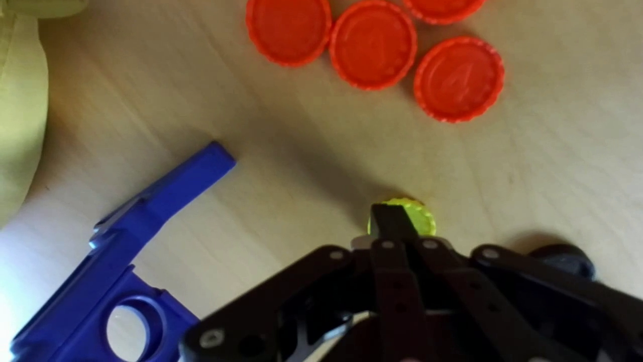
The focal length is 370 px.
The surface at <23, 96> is 17 mm above the tabletop.
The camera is 147 mm above the tabletop.
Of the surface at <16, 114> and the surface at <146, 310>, the surface at <16, 114> is lower.
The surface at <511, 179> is 0 mm above the tabletop.
